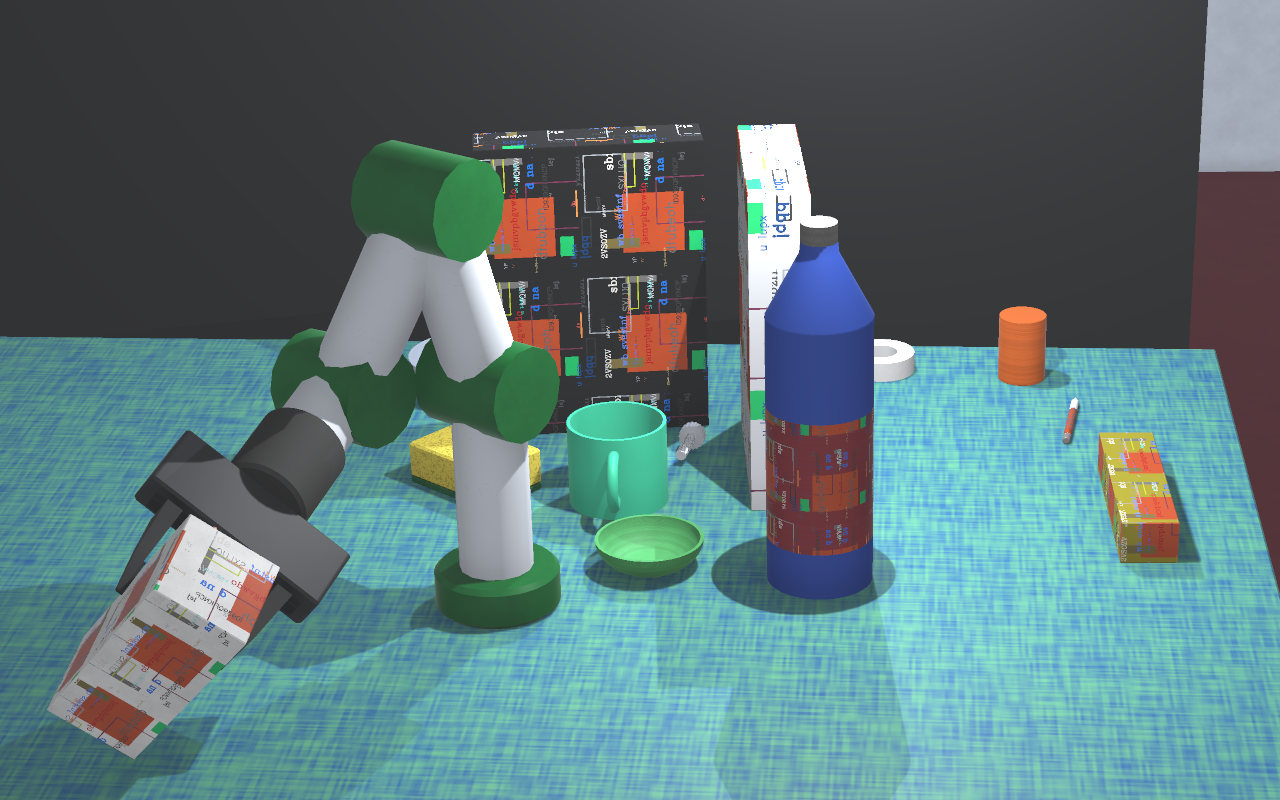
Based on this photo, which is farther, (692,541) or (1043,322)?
(1043,322)

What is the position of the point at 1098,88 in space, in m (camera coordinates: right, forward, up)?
(0.501, 2.926, 0.340)

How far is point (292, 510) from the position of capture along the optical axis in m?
2.004

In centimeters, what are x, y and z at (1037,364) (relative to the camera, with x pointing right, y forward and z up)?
(38.5, 259.3, 3.4)

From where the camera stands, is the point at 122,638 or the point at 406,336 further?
the point at 406,336

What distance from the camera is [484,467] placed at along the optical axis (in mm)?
2125

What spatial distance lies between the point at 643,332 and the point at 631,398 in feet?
0.220

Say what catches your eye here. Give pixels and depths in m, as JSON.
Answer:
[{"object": "bolt", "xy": [690, 439], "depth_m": 2.462}]

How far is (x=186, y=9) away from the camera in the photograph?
2993mm

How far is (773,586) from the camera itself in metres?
2.215

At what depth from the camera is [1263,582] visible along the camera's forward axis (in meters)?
2.199

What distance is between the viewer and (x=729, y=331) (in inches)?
121.22

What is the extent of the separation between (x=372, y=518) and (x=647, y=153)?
412 mm

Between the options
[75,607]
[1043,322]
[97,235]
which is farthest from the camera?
[97,235]

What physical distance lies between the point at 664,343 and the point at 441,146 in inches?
24.85

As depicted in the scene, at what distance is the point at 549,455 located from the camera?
2476 millimetres

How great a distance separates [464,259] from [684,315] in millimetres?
507

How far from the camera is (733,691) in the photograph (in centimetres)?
205.4
